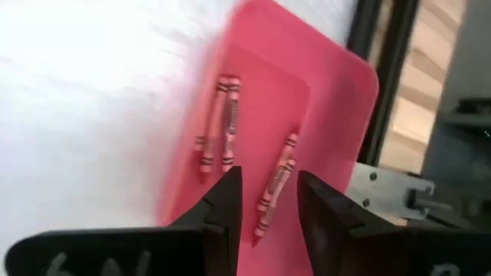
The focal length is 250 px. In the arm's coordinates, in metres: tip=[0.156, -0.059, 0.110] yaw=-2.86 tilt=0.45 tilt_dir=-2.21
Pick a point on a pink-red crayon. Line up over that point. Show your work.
Pink-red crayon: pixel (290, 142)
Going straight down, the gripper lands at: (218, 151)
Offset right in the picture ≈ 0.070 m
Offset up in the picture ≈ 0.004 m
Picture right, in the arm's axes = (cos(yaw), sin(yaw)) = (cos(-2.86), sin(-2.86)) = (-0.961, -0.278)
Picture up, in the arm's axes = (-sin(yaw), cos(yaw)) = (0.278, -0.961)
Move = offset right * picture right + offset up * picture up = 0.070 * (-0.961, -0.278) + 0.004 * (0.278, -0.961) = (-0.066, -0.023) m
Target = tip + move = (0.156, -0.059) + (-0.066, -0.023) = (0.090, -0.082) m
Length of the move = sqrt((-0.066)^2 + (-0.023)^2) = 0.070 m
Lined up to begin with (within 0.02 m)? 0.070 >= 0.02, so no
